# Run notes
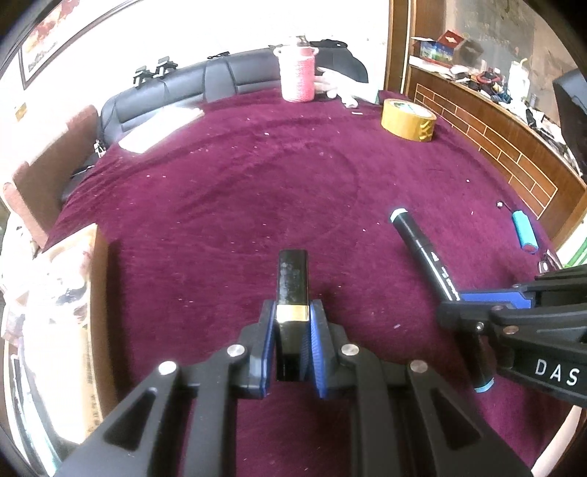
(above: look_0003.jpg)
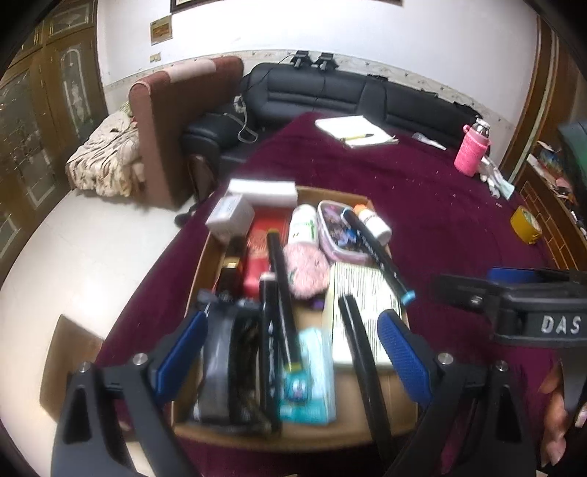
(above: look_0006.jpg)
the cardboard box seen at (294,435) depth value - 145 millimeters
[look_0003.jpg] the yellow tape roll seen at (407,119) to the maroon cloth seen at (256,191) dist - 300 millimeters
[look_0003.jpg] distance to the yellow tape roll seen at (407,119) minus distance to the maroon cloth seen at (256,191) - 60 millimeters
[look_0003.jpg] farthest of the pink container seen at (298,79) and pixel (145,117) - pixel (145,117)
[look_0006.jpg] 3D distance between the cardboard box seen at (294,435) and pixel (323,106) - 1555 millimeters
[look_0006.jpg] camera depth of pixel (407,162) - 487 millimeters
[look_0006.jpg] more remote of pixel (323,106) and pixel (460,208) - pixel (323,106)
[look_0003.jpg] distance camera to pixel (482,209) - 228 millimeters
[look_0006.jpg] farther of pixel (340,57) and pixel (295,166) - pixel (340,57)
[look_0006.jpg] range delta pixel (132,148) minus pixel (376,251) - 780 millimeters
